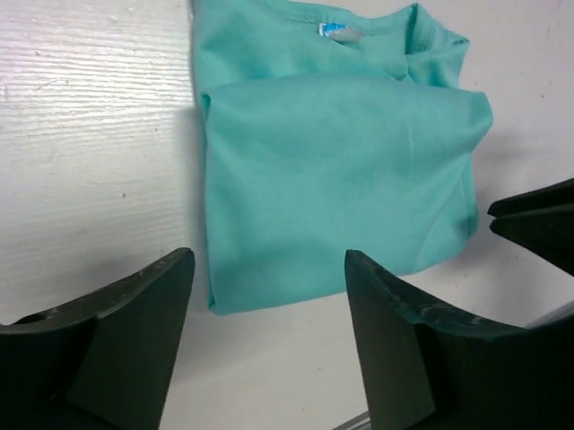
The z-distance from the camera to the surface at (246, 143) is 21.3cm.
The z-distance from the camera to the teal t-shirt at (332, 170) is 24.6cm.
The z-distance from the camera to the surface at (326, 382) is 31.9cm.
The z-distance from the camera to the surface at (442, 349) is 6.0cm.
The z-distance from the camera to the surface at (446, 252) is 32.0cm.
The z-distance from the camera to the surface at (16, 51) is 18.3cm.
